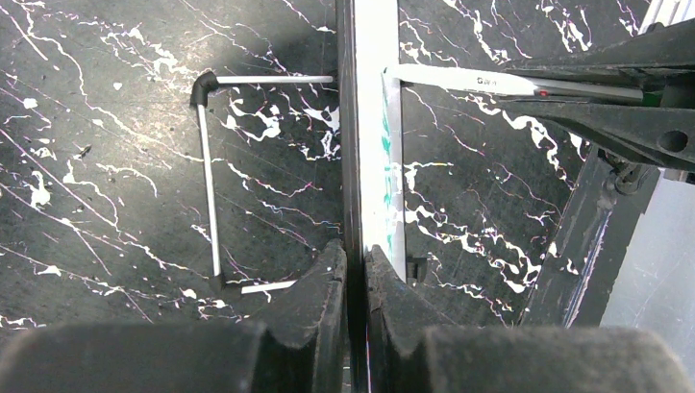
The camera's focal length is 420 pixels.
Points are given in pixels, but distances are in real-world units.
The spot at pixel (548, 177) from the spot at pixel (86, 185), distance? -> Around 416 millimetres.
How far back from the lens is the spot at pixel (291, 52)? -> It's about 318 millimetres away.
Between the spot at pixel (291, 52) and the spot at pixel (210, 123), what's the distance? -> About 82 millimetres.
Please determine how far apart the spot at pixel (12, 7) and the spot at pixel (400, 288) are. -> About 292 millimetres.
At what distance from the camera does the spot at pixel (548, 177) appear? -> About 436 millimetres.
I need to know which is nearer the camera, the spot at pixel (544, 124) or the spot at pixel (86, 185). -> That's the spot at pixel (86, 185).
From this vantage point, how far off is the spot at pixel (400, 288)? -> The depth is 96 millimetres.
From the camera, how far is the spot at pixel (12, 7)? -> About 250 millimetres from the camera.
